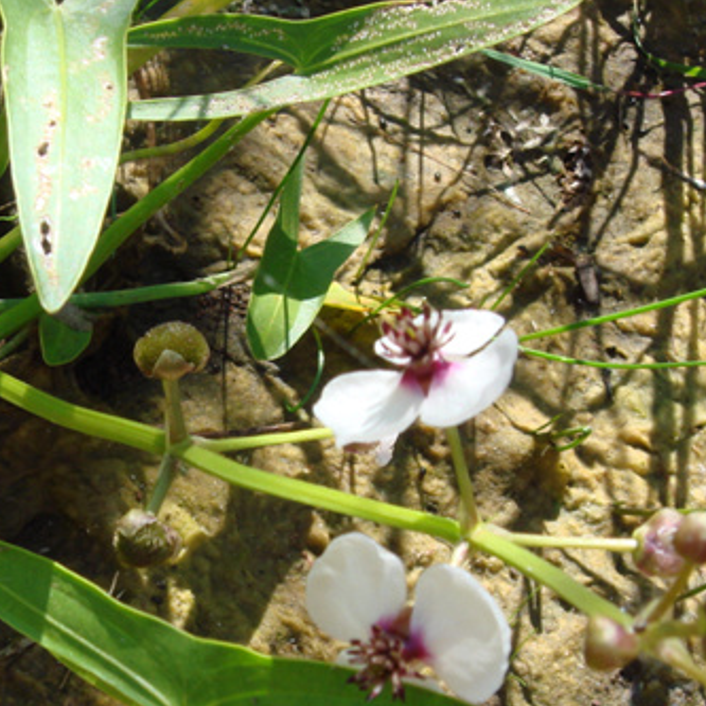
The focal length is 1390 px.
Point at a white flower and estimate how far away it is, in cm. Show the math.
Pixel: (401, 630)
Opposite edges: (308, 573), (507, 671)
Size in pixels = √((507 - 308)² + (671 - 573)²) = 222 px
Real size ≈ 2.6 cm
Distance = focal length · real size / size in pixels = 1390 · 2.6 / 222 = 16.3 cm
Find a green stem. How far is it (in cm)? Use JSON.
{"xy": [193, 450], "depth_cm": 17.7}
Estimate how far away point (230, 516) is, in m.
0.221
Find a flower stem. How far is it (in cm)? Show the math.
Pixel: (569, 541)
Opposite edges: (492, 528), (634, 548)
Size in pixels = √((634 - 492)² + (548 - 528)²) = 143 px
Real size ≈ 1.7 cm
Distance = focal length · real size / size in pixels = 1390 · 1.7 / 143 = 16.5 cm
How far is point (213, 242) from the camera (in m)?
0.241
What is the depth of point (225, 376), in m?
0.231
